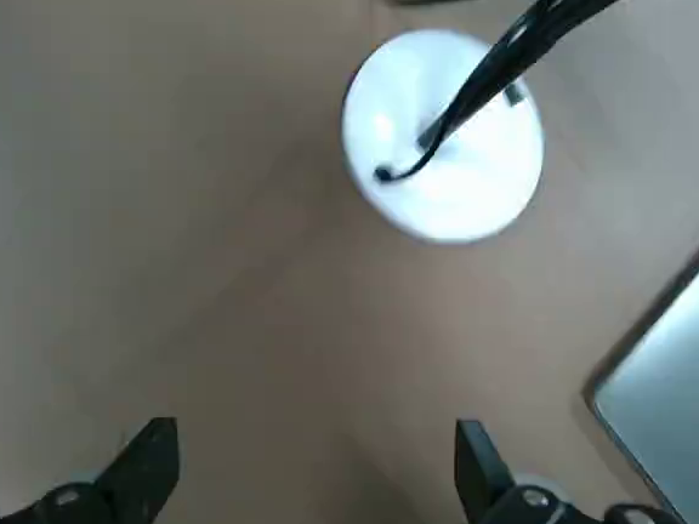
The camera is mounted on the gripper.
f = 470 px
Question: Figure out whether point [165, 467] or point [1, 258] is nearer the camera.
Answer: point [165, 467]

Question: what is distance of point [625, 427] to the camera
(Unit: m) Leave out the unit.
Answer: 0.311

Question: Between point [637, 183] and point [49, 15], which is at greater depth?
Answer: point [637, 183]

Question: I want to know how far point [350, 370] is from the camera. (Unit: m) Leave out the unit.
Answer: 0.272

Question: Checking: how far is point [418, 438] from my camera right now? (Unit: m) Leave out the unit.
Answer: 0.275

